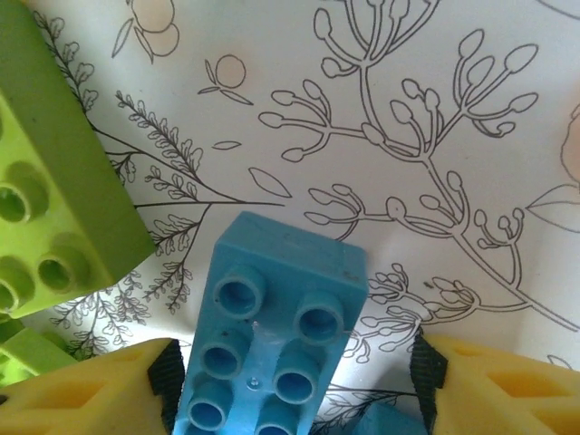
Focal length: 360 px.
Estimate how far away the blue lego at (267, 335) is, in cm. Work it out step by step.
Physical size ≈ 3.2 cm
Edges: (198, 320), (343, 353)
Size in the image = sqrt((343 - 198)^2 + (353 - 320)^2) = 149 px
Distance = focal length * physical size / size in the image = 360 * 3.2 / 149 = 7.7 cm
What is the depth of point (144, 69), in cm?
7.9
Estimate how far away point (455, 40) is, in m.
0.068
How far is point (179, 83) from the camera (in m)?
0.079
